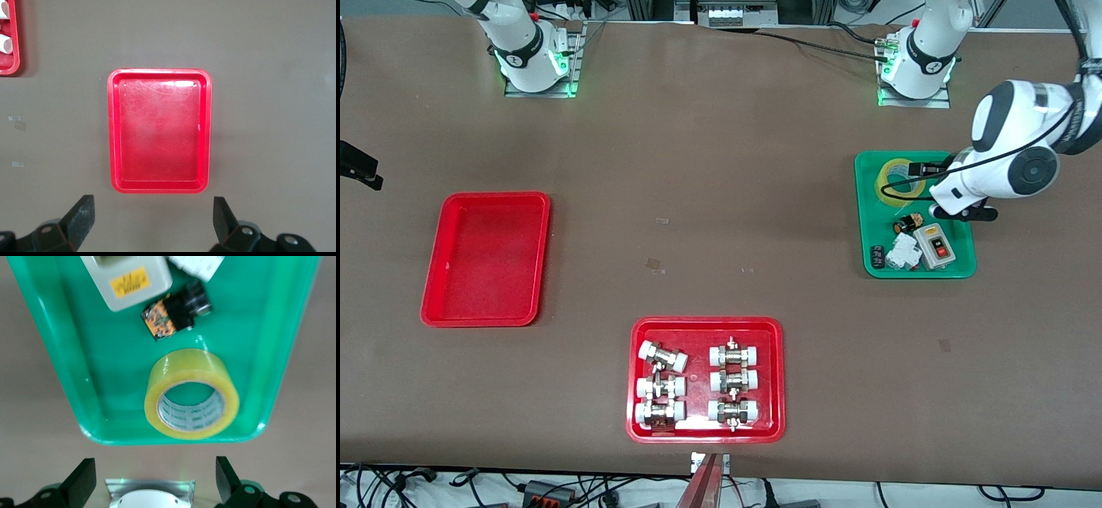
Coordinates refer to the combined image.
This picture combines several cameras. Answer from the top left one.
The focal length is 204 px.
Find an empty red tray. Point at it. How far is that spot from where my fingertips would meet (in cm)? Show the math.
Where the fingertips would meet: at (156, 200), depth ~ 16.4 cm
Empty red tray: at (158, 129), depth ~ 55.9 cm
Ahead = object depth - fingertip depth = 55.9 - 16.4 = 39.5 cm
Right of the fingertips ~ -1.8 cm
Down from the fingertips ~ -5.1 cm
Straight-line distance = sqrt(ahead**2 + right**2 + down**2) = sqrt(39.5**2 + (-1.8)**2 + (-5.1)**2) = 39.9 cm
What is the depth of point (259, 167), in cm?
57.6
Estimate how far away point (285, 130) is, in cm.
56.1
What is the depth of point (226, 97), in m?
0.55
